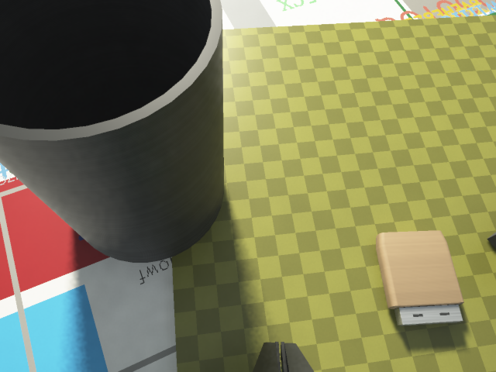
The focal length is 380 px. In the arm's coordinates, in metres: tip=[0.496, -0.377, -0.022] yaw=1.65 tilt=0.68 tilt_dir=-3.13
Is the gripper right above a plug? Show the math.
Plug: pixel (419, 277)
Going straight down, the gripper lands at: (267, 352)
Offset right in the picture ≈ 0.072 m
Offset up in the picture ≈ 0.034 m
Picture right, in the arm's axes = (cos(yaw), sin(yaw)) = (cos(1.65), sin(1.65)) = (-0.079, 0.997)
Picture up, in the arm's axes = (-sin(yaw), cos(yaw)) = (-0.997, -0.079)
Move = offset right × picture right + offset up × picture up = 0.072 × (-0.079, 0.997) + 0.034 × (-0.997, -0.079) = (-0.040, 0.069) m
New position = tip + move = (0.496, -0.377) + (-0.040, 0.069) = (0.456, -0.308) m
Distance to move = √((-0.040)² + 0.069²) = 0.080 m
Lined up (within 0.02 m)? 0.080 ≥ 0.02, so no
